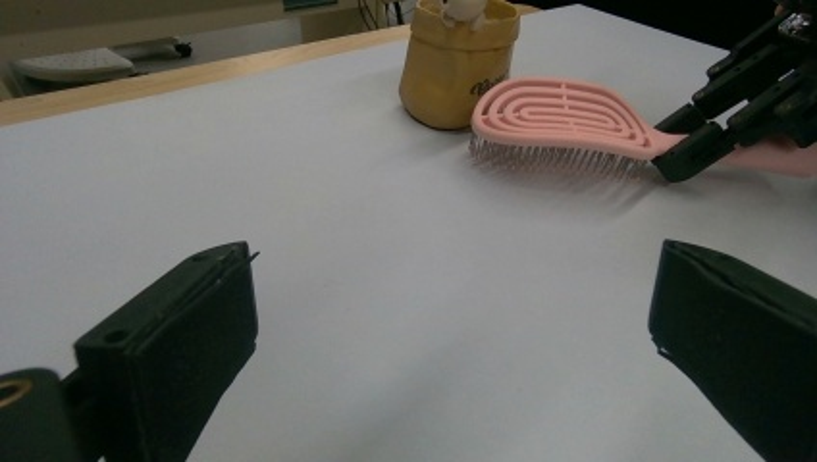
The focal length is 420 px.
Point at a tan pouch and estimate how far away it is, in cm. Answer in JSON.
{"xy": [457, 56], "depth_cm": 28.0}
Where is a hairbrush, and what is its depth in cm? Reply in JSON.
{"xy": [552, 124], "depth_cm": 27.1}
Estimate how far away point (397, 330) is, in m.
0.184
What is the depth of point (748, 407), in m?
0.068
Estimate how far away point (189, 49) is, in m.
1.893
